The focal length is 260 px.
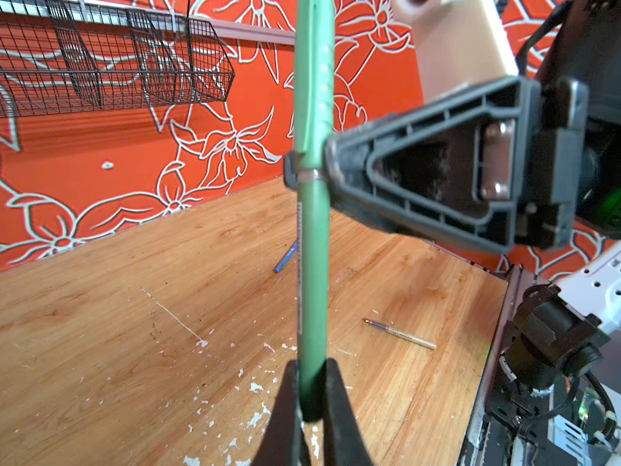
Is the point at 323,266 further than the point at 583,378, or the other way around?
the point at 583,378

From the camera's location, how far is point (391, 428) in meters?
0.347

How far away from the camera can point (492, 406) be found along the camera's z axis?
0.375m

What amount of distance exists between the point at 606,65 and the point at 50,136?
2.364 feet

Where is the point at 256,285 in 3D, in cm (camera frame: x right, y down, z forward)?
(-10.5, 9.4, 51.5)

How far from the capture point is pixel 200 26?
1.819ft

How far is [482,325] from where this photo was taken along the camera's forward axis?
19.32 inches

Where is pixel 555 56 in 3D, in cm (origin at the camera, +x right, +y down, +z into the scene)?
(14.5, -9.7, 15.0)

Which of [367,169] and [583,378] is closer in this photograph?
[367,169]

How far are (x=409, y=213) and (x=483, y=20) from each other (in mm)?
90

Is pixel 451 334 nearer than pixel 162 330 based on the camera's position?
No

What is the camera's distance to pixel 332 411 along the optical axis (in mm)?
71

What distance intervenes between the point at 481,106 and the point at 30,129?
26.34 inches

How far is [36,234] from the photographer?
0.516 meters

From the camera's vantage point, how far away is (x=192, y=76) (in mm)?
567

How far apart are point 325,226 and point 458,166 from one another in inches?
2.52

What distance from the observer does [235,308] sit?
46.6 cm

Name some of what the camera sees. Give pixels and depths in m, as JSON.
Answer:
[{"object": "green pen cap", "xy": [314, 80], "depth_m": 0.084}]
